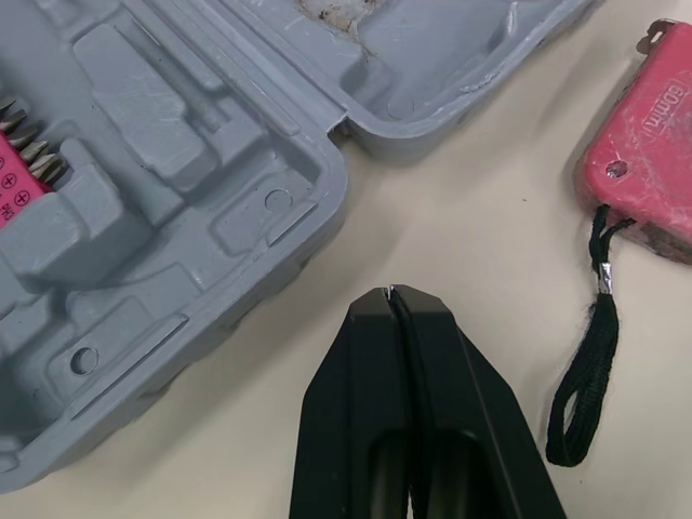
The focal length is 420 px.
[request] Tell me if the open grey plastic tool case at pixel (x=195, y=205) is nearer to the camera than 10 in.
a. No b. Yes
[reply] b
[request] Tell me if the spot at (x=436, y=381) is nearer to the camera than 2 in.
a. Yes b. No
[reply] b
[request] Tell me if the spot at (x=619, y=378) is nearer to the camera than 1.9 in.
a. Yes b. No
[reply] b
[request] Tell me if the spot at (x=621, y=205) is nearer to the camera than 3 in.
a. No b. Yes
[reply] a
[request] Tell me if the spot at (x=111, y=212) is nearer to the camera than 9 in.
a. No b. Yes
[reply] b
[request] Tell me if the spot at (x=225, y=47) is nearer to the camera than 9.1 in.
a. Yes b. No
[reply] a
